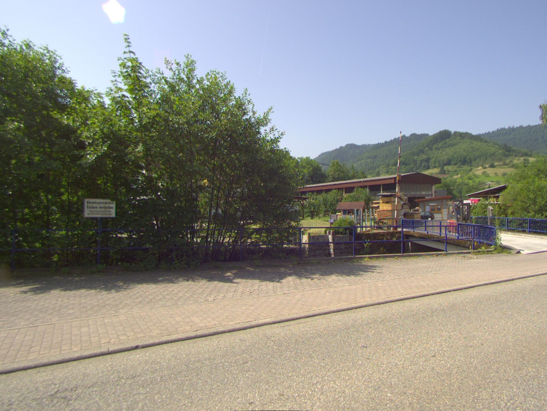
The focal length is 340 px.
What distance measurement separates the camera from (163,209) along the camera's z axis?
9.73 m

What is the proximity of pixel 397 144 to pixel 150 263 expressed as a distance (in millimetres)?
23175

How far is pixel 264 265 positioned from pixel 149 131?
16.2ft

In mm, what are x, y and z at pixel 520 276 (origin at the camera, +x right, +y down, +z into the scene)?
(6040, 1668, 8201)

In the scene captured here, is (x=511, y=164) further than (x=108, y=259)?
Yes

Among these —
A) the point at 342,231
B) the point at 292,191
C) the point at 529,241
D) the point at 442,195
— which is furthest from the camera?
the point at 442,195

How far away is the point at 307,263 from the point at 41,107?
8888 mm

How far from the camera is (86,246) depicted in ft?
30.5

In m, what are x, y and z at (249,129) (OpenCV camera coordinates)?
(-0.70, -2.10, 9.74)

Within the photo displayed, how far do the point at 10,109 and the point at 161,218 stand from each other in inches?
173

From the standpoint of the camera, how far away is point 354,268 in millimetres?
9451

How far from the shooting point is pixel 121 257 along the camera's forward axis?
10.0 m

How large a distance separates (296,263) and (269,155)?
3264mm

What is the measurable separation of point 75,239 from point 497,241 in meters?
17.3

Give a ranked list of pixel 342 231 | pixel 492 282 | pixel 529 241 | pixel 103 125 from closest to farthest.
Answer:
1. pixel 492 282
2. pixel 103 125
3. pixel 529 241
4. pixel 342 231

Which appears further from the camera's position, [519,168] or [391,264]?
[519,168]

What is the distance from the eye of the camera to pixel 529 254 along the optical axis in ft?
40.4

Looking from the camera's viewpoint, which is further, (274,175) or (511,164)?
(511,164)

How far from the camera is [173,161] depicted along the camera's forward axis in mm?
10646

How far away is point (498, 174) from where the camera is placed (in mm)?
37043

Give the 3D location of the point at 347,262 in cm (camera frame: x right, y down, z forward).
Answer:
(230, 170, 1043)

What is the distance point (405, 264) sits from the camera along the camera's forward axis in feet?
32.5

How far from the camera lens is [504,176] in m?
36.8
